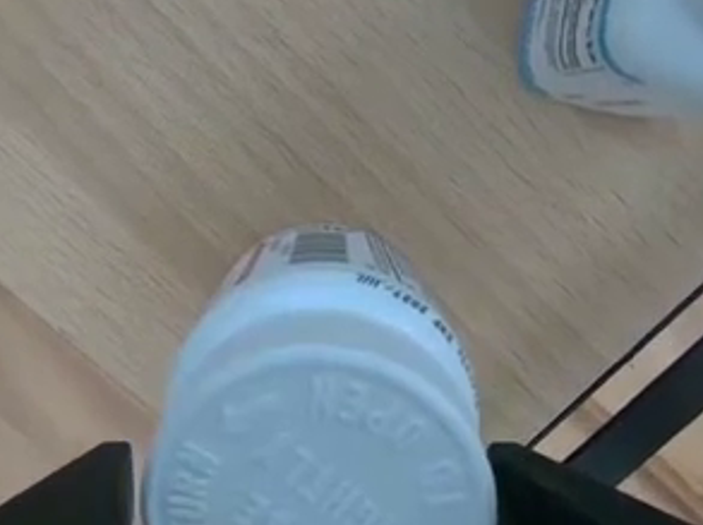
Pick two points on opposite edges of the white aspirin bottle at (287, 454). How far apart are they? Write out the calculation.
Real span ≈ 4.0 cm
Edge pixels: (145, 484), (479, 414)
Span in the image = √((479 - 145)² + (484 - 414)²) = 341 px
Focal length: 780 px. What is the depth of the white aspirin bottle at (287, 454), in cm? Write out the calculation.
Depth = focal length · real span / span in the image = 780 · 4.0 / 341 = 9.1 cm
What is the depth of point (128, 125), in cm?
17.6
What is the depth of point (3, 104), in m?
0.18
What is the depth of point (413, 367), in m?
0.09
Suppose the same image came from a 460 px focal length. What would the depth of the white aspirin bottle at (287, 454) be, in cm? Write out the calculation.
Depth = focal length · real span / span in the image = 460 · 4.0 / 341 = 5.4 cm
